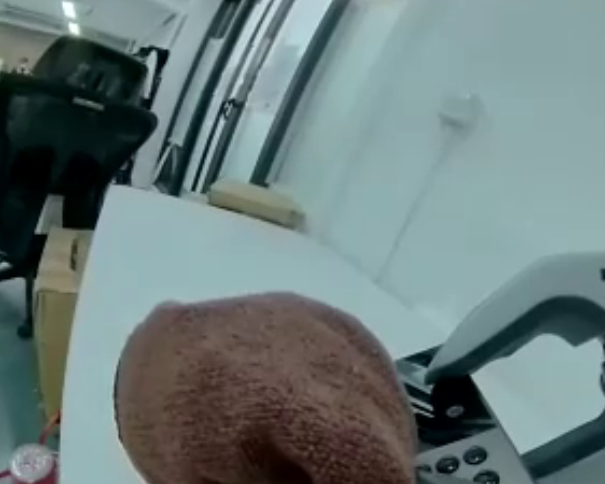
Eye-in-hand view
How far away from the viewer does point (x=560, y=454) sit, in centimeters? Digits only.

9.3

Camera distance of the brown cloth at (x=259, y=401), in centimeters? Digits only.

7.5

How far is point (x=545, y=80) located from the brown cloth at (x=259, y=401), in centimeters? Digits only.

89.4

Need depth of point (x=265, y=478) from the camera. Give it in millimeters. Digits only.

74

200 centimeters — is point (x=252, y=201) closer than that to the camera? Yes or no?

yes

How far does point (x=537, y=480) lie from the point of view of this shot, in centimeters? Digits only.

9.3

